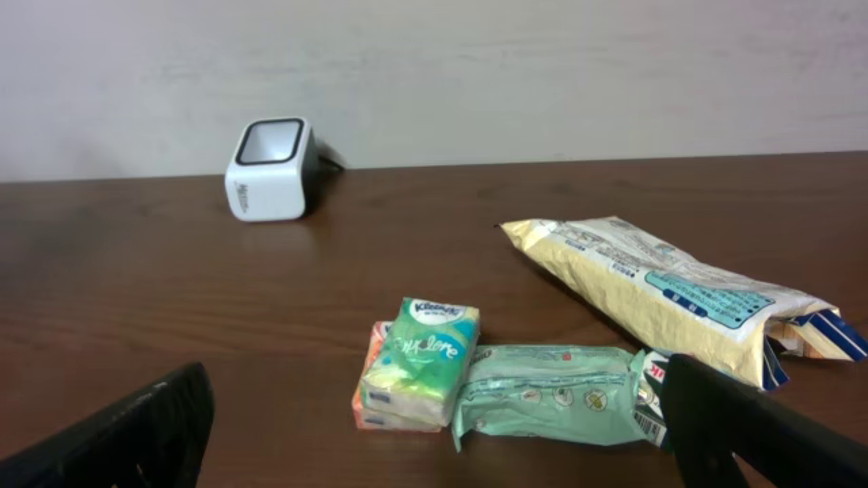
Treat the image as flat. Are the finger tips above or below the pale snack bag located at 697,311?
The finger tips appear below the pale snack bag located at 697,311 in the image.
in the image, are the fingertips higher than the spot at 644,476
Yes.
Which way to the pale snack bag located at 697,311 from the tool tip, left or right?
My answer: right.
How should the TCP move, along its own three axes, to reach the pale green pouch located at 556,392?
Measured from the fingertips in the gripper's frame, the pale green pouch located at 556,392 lies 2.8 inches to the right, 4.3 inches down and 4.7 inches forward.
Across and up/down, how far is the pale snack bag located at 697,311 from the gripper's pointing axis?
In the gripper's frame, pointing the fingers straight at the pale snack bag located at 697,311 calls for a shift of 5.9 inches to the right and 2.6 inches down.
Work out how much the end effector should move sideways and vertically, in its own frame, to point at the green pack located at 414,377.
The alignment correction needed for the green pack located at 414,377 in the gripper's own frame is 0.4 inches to the left and 3.8 inches down.
